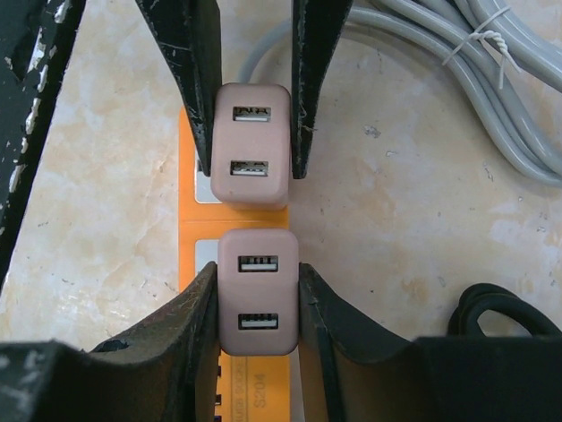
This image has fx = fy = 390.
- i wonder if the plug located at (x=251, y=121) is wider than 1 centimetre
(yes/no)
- yes
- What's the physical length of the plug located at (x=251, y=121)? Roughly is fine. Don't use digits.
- four centimetres
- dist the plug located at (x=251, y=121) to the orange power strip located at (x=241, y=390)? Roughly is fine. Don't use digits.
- nine centimetres
